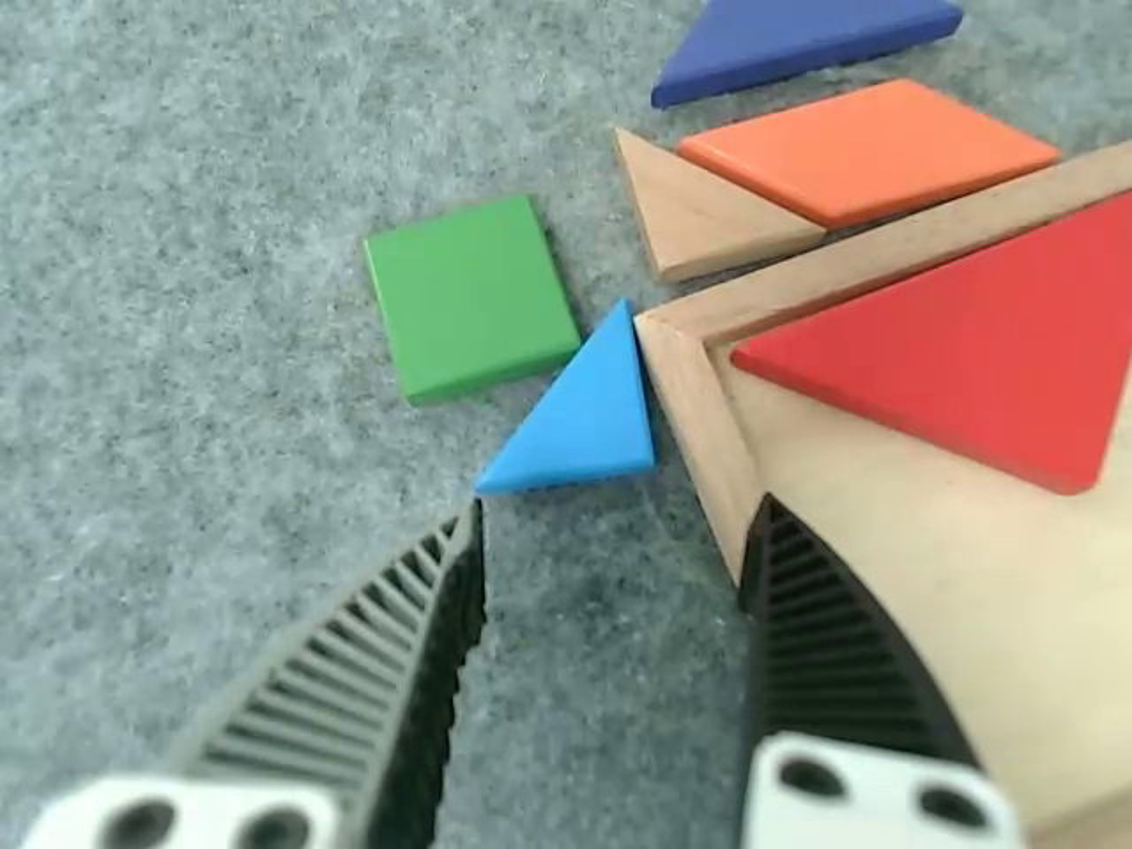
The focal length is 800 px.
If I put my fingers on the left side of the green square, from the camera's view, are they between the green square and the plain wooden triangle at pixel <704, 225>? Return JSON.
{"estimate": "no"}
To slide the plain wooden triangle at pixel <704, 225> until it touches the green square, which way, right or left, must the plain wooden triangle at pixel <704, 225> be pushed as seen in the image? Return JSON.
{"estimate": "left"}
